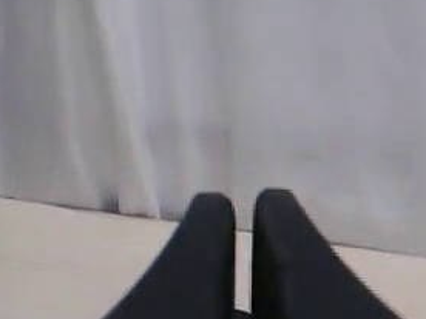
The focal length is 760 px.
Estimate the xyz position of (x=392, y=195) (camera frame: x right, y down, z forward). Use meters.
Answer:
(0.180, 0.035, 0.769)

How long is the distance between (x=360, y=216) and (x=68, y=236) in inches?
13.44

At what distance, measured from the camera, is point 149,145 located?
90.5cm

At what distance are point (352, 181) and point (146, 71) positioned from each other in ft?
0.88

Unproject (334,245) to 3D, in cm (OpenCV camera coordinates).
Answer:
(12.8, 9.0, 82.2)

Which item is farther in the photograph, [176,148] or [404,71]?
[176,148]

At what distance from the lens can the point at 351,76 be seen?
74.2 centimetres

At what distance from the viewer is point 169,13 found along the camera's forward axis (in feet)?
2.71

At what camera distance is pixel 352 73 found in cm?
74.1

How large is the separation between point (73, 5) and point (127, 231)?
270mm

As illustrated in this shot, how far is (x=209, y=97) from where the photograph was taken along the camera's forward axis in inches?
33.01

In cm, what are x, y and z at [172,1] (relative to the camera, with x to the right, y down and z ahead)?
(-4.5, -17.3, 81.6)

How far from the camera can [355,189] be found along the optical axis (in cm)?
78.7

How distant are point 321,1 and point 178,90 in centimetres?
20.9

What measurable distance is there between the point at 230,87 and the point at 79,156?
0.24 meters

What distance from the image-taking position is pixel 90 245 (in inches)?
34.73

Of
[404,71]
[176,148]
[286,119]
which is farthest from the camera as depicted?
[176,148]

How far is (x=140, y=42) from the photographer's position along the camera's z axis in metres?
0.86

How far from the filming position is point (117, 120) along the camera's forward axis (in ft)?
2.94

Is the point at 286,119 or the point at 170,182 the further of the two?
the point at 170,182

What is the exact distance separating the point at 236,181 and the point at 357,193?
0.465ft

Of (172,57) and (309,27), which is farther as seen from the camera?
(172,57)

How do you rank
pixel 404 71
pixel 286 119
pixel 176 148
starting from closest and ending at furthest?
pixel 404 71 → pixel 286 119 → pixel 176 148
